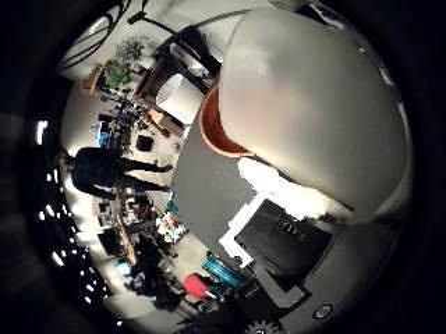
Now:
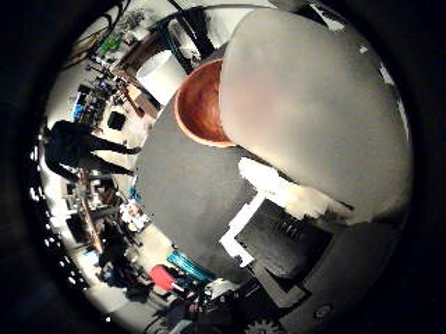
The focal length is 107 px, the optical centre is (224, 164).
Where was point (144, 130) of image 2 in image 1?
[172, 149]
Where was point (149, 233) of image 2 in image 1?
[185, 244]
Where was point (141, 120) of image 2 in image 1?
[168, 140]
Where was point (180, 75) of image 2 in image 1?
[196, 94]
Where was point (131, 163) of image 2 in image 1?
[164, 180]
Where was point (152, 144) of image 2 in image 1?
[184, 161]
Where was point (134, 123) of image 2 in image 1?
[162, 144]
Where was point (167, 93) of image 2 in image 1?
[189, 113]
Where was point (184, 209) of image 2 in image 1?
[219, 216]
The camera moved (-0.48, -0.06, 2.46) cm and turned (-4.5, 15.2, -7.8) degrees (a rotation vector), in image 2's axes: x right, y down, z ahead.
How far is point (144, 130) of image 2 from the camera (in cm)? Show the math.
Same point in image 1: (172, 149)
Lens distortion: too large to triangulate
Estimated depth ~ 154.8 cm
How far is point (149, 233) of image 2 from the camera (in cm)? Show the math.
Same point in image 1: (185, 244)
Lens distortion: too large to triangulate
Estimated depth ~ 151.3 cm
